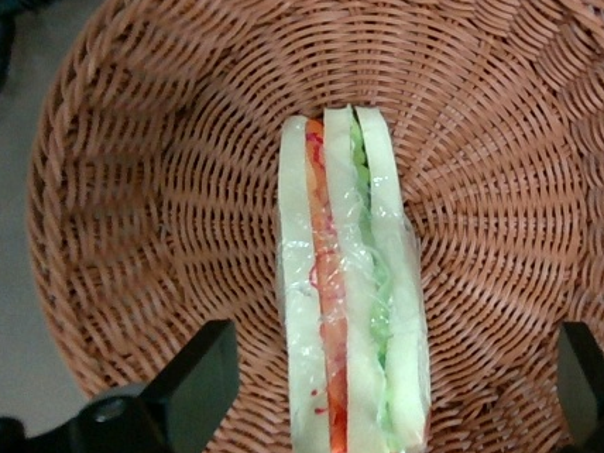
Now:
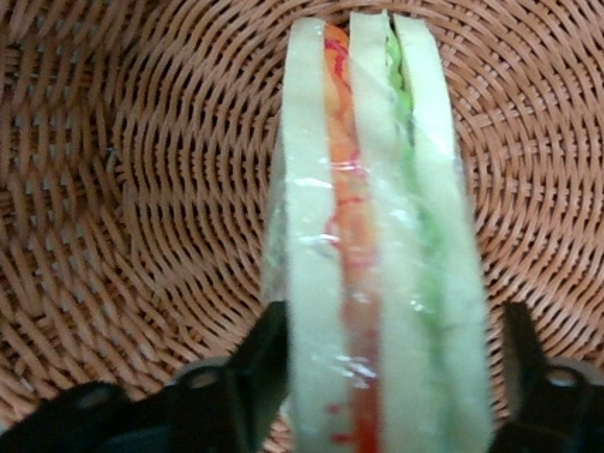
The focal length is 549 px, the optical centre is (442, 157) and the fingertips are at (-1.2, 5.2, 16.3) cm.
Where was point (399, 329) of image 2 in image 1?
[357, 338]
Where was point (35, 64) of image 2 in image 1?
[105, 173]
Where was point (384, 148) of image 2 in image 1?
[348, 213]
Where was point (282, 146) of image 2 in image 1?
[280, 217]
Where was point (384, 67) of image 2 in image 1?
[349, 150]
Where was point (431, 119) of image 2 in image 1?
[383, 186]
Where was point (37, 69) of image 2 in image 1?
[106, 177]
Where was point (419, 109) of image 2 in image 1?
[374, 179]
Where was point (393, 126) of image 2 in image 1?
[354, 195]
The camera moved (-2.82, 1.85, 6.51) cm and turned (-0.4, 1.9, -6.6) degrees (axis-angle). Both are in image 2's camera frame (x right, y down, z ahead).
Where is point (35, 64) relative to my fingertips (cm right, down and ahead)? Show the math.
Same point in image 1: (105, 173)
Lens distortion: small
Without the rotation = (105, 173) rotated by (0.4, -1.9, 6.6) degrees = (80, 129)
Shift in y = 129 - 64 = 65 px
Pixels from centre = 129 - 157 = -28 px
Depth = (focal length * move down - pixels from centre * move ahead) / shift = (549 * 1.85 - (-28) * 6.51) / 65 = (1015.65 - (-182.28)) / 65 = 1197.93 / 65 = 18.4 cm
Right of the camera = (x - centre x) * depth / focal length = (35 - 442) * 18.4 / 549 = -13.6 cm
Down from the camera = (y - centre y) * depth / focal length = (64 - 157) * 18.4 / 549 = -3.1 cm
Offset = (right, down, depth) - fingertips = (-13.6, -3.1, 18.4) - (-1.2, 5.2, 16.3) = (-12.4, -8.3, 2.1) cm
Between the fingers? no
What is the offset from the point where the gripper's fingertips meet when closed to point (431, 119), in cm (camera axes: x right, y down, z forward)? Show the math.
Same point in image 1: (383, 186)
Lens distortion: small
Without the rotation = (383, 186) rotated by (0.4, -1.9, 6.6) degrees = (362, 174)
Shift in x = 362 - 431 = -69 px
Pixels from centre = 362 - 442 = -80 px
Depth = (focal length * move right - pixels from centre * move ahead) / shift = (549 * (-2.82) - (-80) * 6.51) / (-69) = (-1548.18 - (-520.8)) / (-69) = -1027.38 / (-69) = 14.9 cm
Right of the camera = (x - centre x) * depth / focal length = (431 - 442) * 14.9 / 549 = -0.3 cm
Down from the camera = (y - centre y) * depth / focal length = (119 - 157) * 14.9 / 549 = -1.0 cm
Offset = (right, down, depth) - fingertips = (-0.3, -1.0, 14.9) - (-1.2, 5.2, 16.3) = (0.9, -6.2, -1.4) cm
Between the fingers? no
